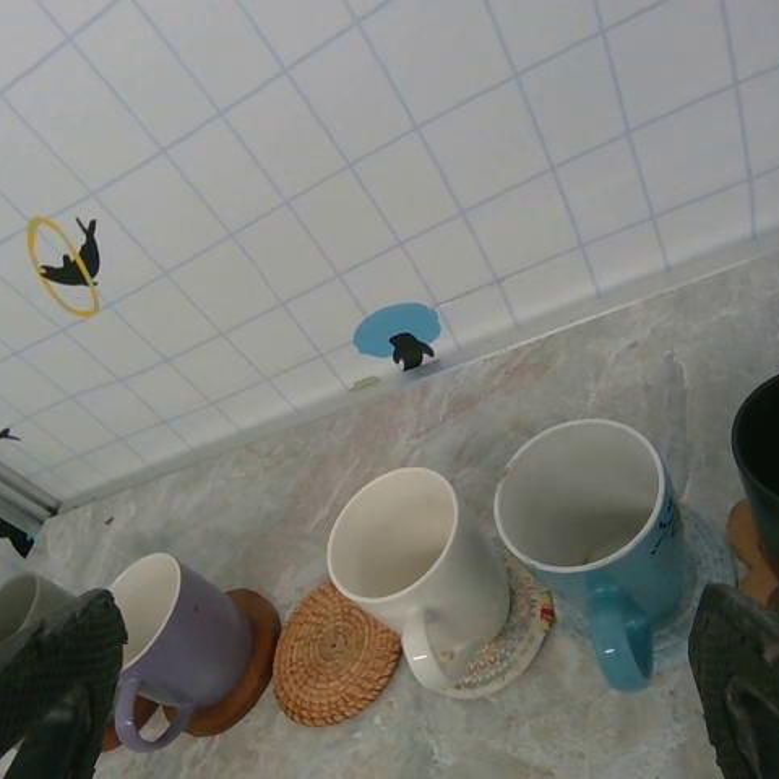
- Select false or true: the light blue cup at column 585, row 507 is to the left of the white cup at column 408, row 555.
[a] false
[b] true
- a
- Moving the purple cup at column 187, row 649 the greatest distance sideways to touch a side border, which border, right or left, would it touch?
[a] left
[b] right
- b
- To carry the purple cup at column 187, row 649 over to the light blue cup at column 585, row 507, should the arm head toward the left side of the frame?
[a] no
[b] yes
- a
